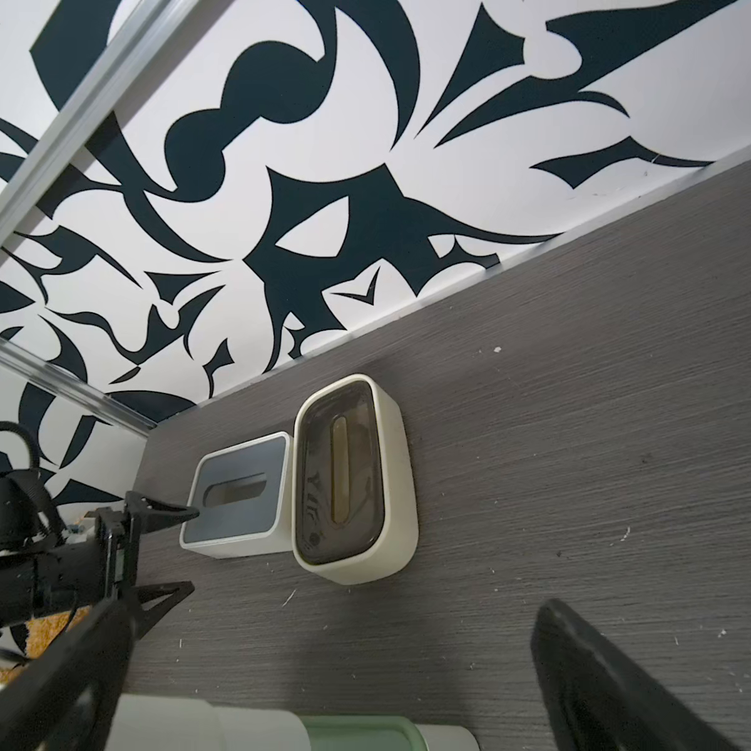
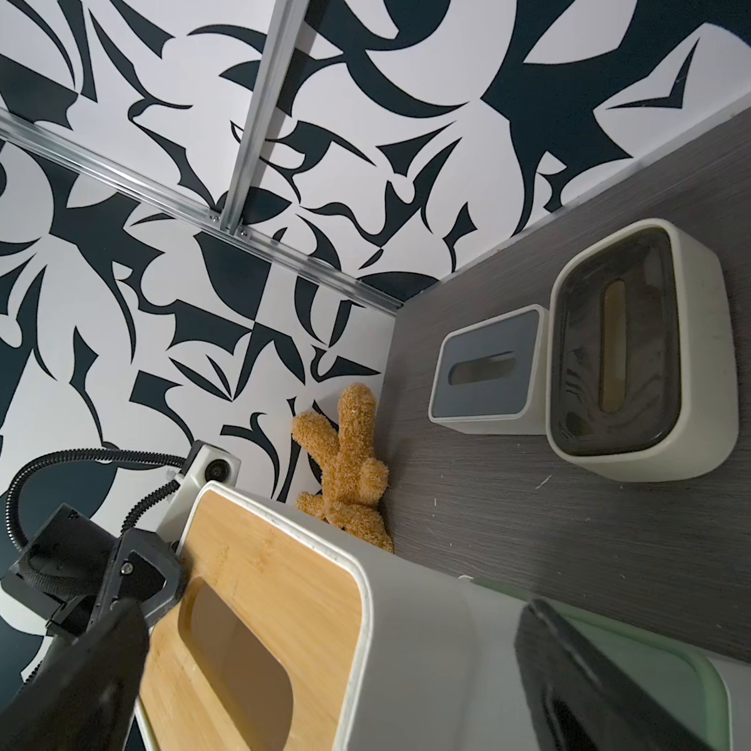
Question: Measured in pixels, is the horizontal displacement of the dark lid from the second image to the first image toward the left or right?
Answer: Left

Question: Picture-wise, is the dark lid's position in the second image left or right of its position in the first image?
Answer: Right

